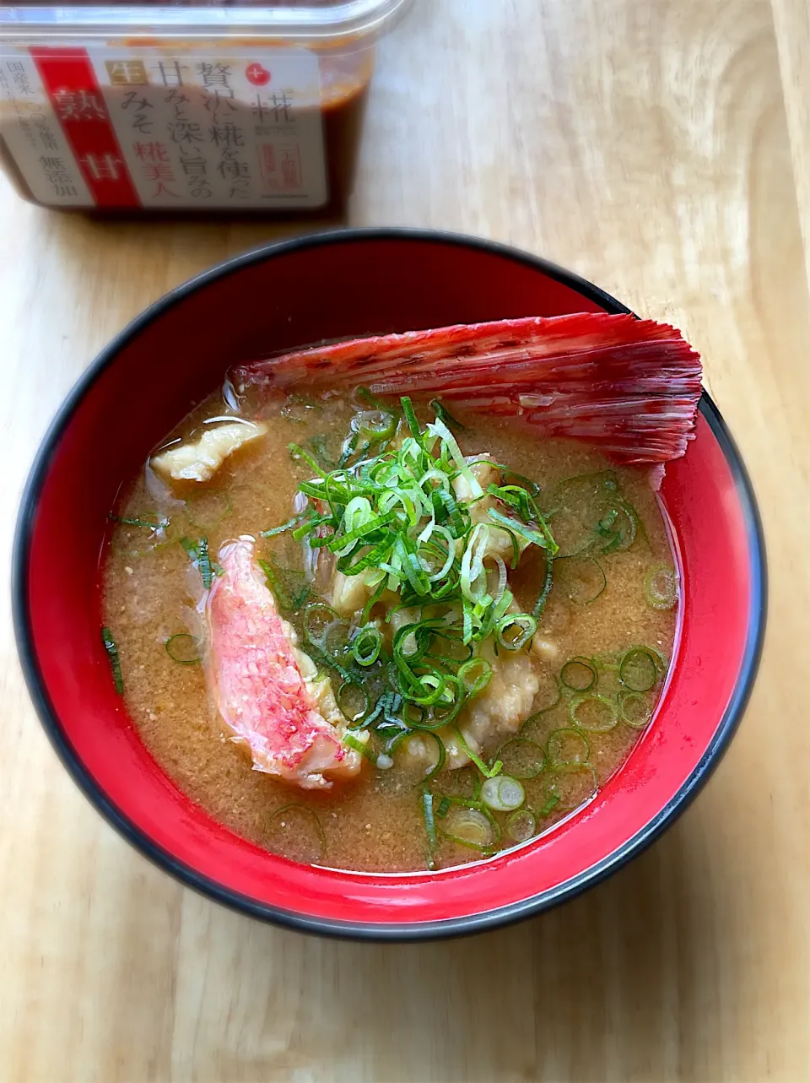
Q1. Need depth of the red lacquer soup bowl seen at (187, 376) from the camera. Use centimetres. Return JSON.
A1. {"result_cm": 26.8}

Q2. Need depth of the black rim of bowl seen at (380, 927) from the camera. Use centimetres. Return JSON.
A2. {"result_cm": 22.3}

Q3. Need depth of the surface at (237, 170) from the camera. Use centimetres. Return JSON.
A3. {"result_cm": 27.3}

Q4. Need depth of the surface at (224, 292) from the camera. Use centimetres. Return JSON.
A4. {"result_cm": 25.6}

